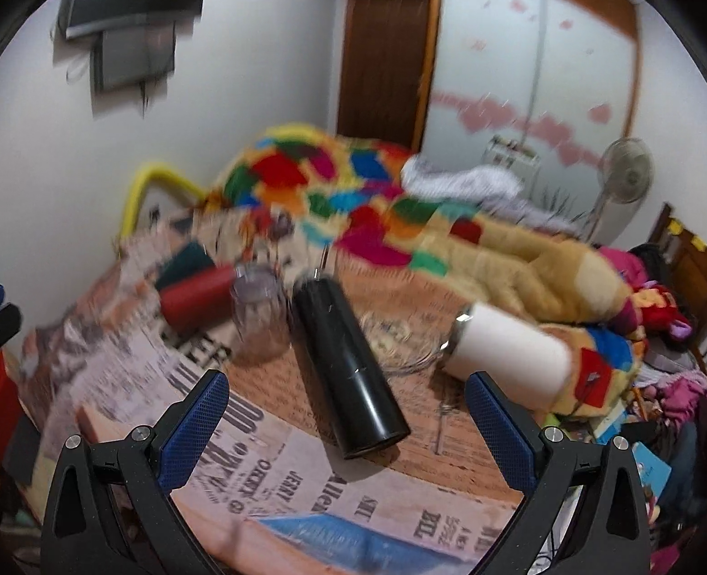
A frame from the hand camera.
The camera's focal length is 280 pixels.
(1) So how far away from us is the black tumbler at (349, 363) in this picture?
Solution: Looking through the camera, the black tumbler at (349, 363) is about 240 millimetres away.
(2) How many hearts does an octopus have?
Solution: An octopus has three hearts.
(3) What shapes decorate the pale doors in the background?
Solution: Pink hearts
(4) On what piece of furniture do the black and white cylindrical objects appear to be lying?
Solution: Bed
(5) What depth would a depth sensor at the camera report for the spot at pixel (500, 506)?
Solution: The distance from the camera to the spot at pixel (500, 506) is 187 millimetres.
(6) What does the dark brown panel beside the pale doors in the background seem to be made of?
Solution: The dark brown panel seems to be made of wood.
